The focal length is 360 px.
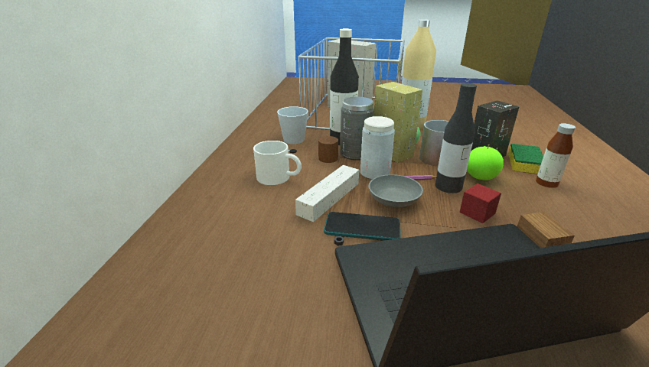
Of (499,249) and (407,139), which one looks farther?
(407,139)

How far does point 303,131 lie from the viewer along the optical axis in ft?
3.362

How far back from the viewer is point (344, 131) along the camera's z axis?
91.1cm

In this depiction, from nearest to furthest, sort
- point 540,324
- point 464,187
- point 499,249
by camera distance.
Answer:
point 540,324
point 499,249
point 464,187

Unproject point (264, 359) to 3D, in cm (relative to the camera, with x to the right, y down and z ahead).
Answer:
(-7.5, 22.1, 45.3)

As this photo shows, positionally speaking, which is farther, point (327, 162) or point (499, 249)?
point (327, 162)

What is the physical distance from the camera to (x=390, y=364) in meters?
0.399

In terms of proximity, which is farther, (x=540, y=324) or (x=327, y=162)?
(x=327, y=162)

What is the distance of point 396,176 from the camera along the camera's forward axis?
805mm

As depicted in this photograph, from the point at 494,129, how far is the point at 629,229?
33.9cm

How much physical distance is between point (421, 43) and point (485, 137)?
321 mm

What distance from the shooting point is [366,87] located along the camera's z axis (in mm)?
1219

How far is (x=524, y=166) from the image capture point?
2.870ft

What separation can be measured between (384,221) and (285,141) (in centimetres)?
45.6

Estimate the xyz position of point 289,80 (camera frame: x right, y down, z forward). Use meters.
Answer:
(-0.160, -0.474, 1.660)

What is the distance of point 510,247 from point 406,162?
36.7 cm

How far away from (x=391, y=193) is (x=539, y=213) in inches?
11.14

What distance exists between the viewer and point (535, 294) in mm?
348

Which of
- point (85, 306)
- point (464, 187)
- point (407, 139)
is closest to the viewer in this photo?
point (85, 306)

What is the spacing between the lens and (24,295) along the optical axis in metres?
0.465

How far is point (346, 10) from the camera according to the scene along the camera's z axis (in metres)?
1.857

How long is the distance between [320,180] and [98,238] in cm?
45.6

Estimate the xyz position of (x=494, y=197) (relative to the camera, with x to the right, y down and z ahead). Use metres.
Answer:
(0.324, 0.027, 0.689)
